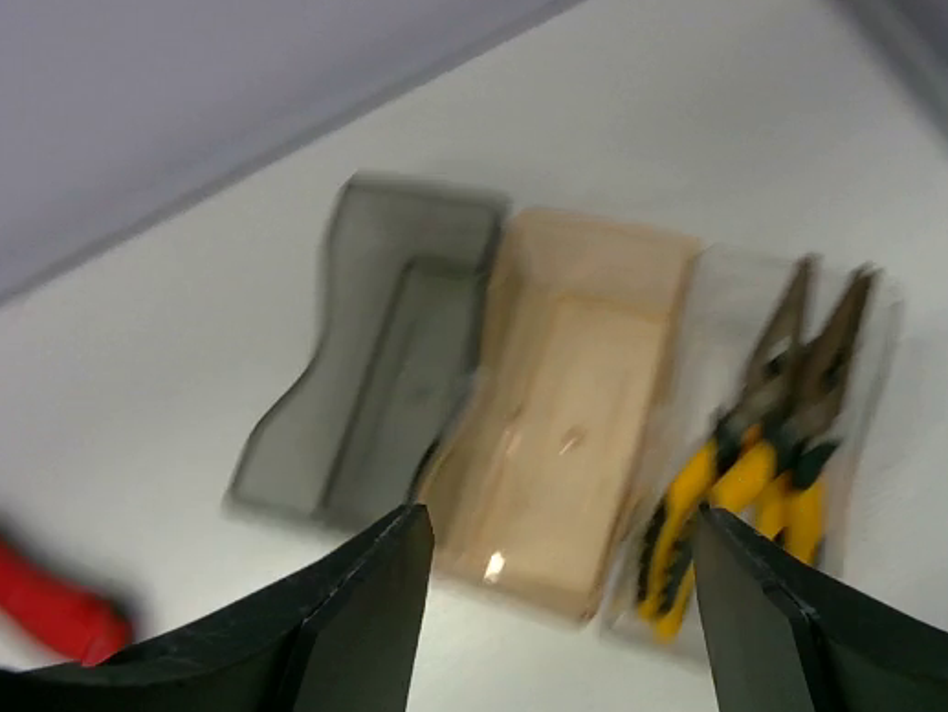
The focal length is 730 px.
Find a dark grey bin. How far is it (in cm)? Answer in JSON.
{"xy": [373, 369], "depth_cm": 37.3}
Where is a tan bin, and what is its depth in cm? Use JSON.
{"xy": [574, 377], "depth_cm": 35.5}
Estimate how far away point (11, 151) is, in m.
0.37
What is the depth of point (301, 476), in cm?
33.8
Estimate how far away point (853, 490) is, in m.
0.32
